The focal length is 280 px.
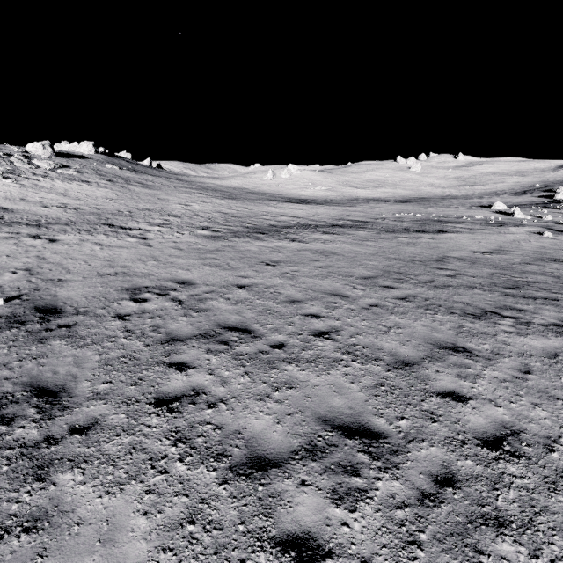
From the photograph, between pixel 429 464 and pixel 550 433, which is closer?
pixel 429 464

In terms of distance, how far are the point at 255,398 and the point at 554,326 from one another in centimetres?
934

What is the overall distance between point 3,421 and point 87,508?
2.58m

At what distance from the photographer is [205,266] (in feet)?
42.1

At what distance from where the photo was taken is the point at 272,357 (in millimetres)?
6730

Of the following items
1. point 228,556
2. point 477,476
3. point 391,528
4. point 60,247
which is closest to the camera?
point 228,556

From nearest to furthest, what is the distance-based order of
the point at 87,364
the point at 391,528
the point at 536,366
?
the point at 391,528
the point at 87,364
the point at 536,366

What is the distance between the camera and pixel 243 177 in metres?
70.4

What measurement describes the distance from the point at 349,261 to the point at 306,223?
10221 millimetres

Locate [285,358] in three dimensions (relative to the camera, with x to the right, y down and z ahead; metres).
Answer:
(0.09, 1.84, 6.71)

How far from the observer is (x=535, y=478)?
13.8ft

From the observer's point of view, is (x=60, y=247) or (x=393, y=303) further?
(x=60, y=247)

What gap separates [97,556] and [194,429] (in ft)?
5.96

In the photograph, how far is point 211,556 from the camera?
128 inches

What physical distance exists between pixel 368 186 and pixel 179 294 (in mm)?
69801

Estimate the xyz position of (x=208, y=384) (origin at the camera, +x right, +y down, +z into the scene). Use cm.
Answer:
(-152, 214, 582)

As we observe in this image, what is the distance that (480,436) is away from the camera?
4.86 meters

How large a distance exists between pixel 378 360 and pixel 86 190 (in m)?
35.9

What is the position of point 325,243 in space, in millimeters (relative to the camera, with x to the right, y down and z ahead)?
(2707, -2379, 17500)

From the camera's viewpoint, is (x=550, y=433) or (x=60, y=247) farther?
(x=60, y=247)

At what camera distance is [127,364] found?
6.33 metres

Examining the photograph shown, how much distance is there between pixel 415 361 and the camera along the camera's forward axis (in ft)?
22.1

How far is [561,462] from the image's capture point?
176 inches
